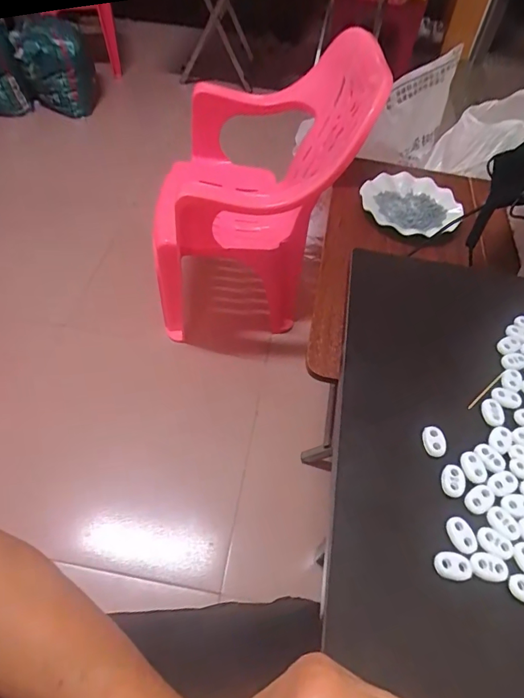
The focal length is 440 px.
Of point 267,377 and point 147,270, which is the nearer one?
point 267,377

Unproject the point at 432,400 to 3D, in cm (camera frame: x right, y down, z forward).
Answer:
(25.7, 7.8, 67.2)

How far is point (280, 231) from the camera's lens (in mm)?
1116

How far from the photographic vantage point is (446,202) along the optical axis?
2.848 ft

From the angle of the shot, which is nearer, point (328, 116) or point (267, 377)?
point (328, 116)

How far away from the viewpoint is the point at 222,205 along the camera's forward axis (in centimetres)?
99.1

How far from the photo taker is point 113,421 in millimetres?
1722

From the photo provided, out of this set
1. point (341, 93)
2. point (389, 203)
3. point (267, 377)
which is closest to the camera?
point (389, 203)

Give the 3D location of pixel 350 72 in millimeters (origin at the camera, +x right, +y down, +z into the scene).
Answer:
(194, -607, 972)

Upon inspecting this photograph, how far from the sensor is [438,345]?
0.628 meters

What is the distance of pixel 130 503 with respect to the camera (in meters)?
1.743

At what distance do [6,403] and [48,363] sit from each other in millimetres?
244

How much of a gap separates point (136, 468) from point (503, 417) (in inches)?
64.17

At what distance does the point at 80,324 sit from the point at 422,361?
4.145ft

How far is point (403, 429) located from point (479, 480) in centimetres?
39.6

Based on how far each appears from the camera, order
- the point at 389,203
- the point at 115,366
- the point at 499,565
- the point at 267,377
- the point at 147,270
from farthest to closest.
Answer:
the point at 115,366 > the point at 147,270 > the point at 267,377 > the point at 389,203 > the point at 499,565

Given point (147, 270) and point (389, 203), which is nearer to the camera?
point (389, 203)

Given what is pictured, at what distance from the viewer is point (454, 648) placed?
0.861ft

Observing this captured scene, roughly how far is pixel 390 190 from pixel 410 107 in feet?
1.606

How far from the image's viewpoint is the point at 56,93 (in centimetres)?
232.3

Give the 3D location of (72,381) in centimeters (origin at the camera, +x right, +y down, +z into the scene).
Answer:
(-72.2, 12.2, 168.5)

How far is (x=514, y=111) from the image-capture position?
110.8cm

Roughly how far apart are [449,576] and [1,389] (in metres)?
1.765
